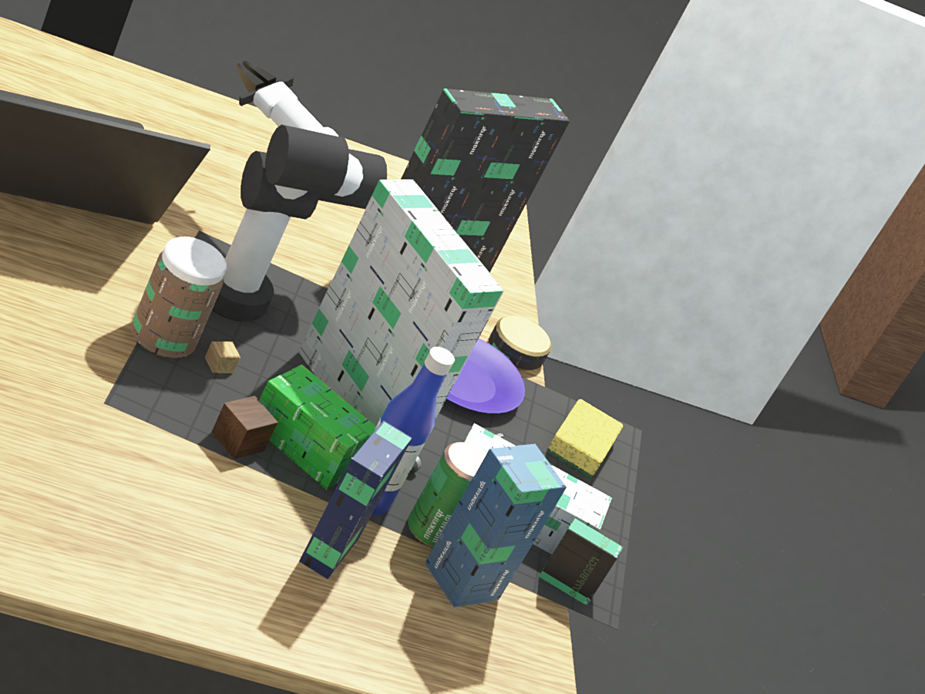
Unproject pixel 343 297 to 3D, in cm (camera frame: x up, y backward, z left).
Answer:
(6.3, -241.0, 15.0)

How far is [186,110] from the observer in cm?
284.2

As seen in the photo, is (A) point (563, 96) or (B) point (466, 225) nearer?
(B) point (466, 225)

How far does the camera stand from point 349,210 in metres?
2.81

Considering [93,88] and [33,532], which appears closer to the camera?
[33,532]

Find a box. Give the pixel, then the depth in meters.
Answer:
[580,561], 2.308 meters

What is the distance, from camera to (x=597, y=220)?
12.583 ft

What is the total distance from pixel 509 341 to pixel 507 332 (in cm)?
1.9

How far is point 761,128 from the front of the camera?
146.40 inches

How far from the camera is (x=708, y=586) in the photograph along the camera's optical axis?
3653mm

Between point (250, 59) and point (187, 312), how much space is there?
89.64 inches

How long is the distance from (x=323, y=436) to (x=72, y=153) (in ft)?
1.62

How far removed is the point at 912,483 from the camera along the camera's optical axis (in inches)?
167.45

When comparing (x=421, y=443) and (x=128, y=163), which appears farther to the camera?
(x=128, y=163)

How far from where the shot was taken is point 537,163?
2679 mm

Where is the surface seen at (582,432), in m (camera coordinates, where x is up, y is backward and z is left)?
(-0.115, -2.556, -0.160)

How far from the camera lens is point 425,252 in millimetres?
2281

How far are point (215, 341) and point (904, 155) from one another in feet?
6.07
